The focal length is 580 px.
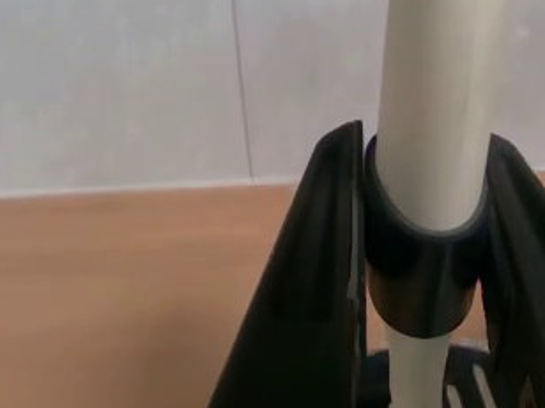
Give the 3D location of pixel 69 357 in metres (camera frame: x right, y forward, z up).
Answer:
(-0.165, 0.525, -0.128)

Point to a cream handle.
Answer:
(439,59)

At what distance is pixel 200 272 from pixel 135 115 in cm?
22.0

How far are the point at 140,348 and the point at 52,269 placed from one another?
0.482 feet

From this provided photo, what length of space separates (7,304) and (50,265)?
5.5 centimetres

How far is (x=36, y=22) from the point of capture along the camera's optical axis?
64.1cm

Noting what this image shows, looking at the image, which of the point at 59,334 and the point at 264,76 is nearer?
the point at 59,334

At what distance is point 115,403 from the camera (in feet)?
1.59

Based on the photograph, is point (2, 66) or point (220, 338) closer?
point (220, 338)

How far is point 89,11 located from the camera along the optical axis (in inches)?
24.91

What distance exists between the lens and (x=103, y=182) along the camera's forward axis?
75.5 cm

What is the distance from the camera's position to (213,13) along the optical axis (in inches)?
24.85

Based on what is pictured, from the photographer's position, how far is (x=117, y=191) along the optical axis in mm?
730

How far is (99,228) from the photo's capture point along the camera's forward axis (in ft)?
2.18

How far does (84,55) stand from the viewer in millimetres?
663

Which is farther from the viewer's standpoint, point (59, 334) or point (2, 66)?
point (2, 66)

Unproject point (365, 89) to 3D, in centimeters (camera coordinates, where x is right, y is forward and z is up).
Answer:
(11.2, 68.3, 13.8)

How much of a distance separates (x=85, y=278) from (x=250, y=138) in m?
0.25
